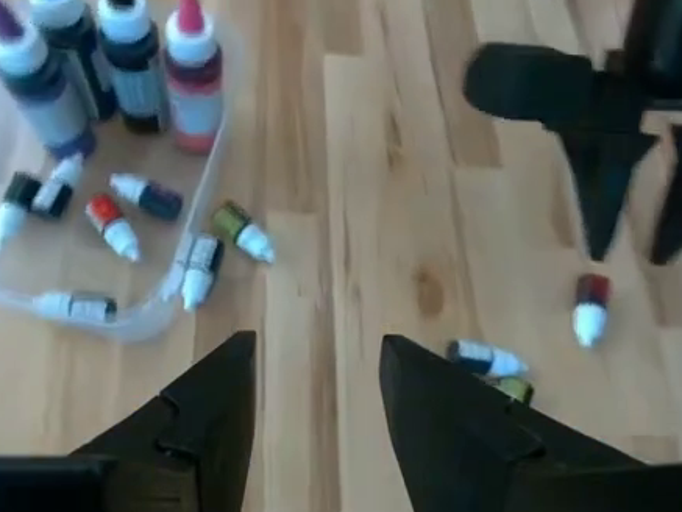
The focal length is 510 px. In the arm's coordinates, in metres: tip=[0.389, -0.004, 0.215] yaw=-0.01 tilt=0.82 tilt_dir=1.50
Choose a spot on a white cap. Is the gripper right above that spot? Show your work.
White cap: at (125, 22)
Going straight down, the gripper lands at: (280, 469)
Offset right in the picture ≈ -0.096 m
Offset up in the picture ≈ 0.232 m
Picture right, in the arm's axes = (cos(yaw), sin(yaw)) = (cos(-0.01), sin(-0.01)) = (1.000, -0.010)
Picture up, in the arm's axes = (-sin(yaw), cos(yaw)) = (0.010, 1.000)
Move = offset right × picture right + offset up × picture up = -0.096 × (1.000, -0.010) + 0.232 × (0.010, 1.000) = (-0.094, 0.233) m
New position = tip + move = (0.389, -0.004) + (-0.094, 0.233) = (0.295, 0.229) m
Distance to move = √((-0.094)² + 0.233²) = 0.251 m
Lined up (within 0.02 m)? 0.251 ≥ 0.02, so no
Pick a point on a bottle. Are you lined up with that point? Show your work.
Bottle: at (31, 74)
Going straight down, the gripper lands at: (280, 469)
Offset right in the picture ≈ -0.147 m
Offset up in the picture ≈ 0.200 m
Picture right, in the arm's axes = (cos(yaw), sin(yaw)) = (cos(-0.01), sin(-0.01)) = (1.000, -0.010)
Picture up, in the arm's axes = (-sin(yaw), cos(yaw)) = (0.010, 1.000)
Move = offset right × picture right + offset up × picture up = -0.147 × (1.000, -0.010) + 0.200 × (0.010, 1.000) = (-0.145, 0.201) m
New position = tip + move = (0.389, -0.004) + (-0.145, 0.201) = (0.244, 0.197) m
Distance to move = √((-0.145)² + 0.201²) = 0.248 m
Lined up (within 0.02 m)? 0.248 ≥ 0.02, so no
